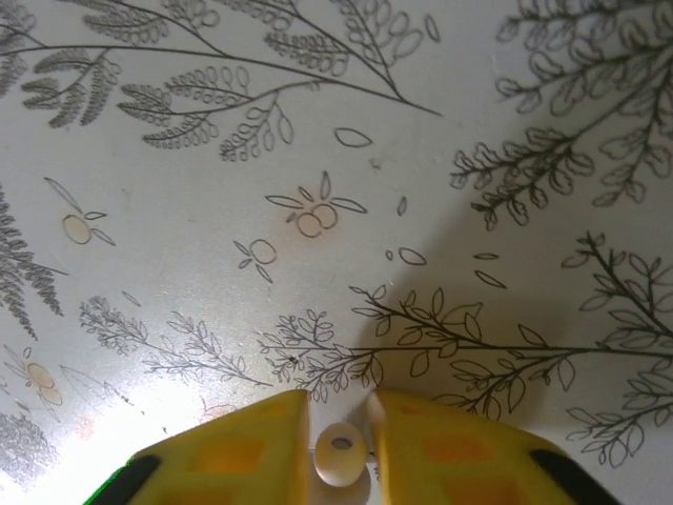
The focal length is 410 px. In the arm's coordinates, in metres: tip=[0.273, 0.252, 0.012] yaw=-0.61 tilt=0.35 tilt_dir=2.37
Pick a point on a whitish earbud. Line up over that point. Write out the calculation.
Whitish earbud: pixel (340, 450)
Going straight down, the gripper lands at: (344, 408)
Error right in the image ≈ 0.001 m
Error up in the image ≈ -0.004 m
Image right, in the arm's axes = (cos(yaw), sin(yaw)) = (cos(-0.61), sin(-0.61)) = (0.820, -0.573)
Image up, in the arm's axes = (-sin(yaw), cos(yaw)) = (0.573, 0.820)
Move = error right × image right + error up × image up = 0.001 × (0.820, -0.573) + (-0.004) × (0.573, 0.820) = (-0.001, -0.004) m
Target = tip + move = (0.273, 0.252) + (-0.001, -0.004) = (0.272, 0.248) m
Distance to move = √((-0.001)² + (-0.004)²) = 0.004 m
Lined up to begin with (within 0.02 m)? 0.004 < 0.02, so yes
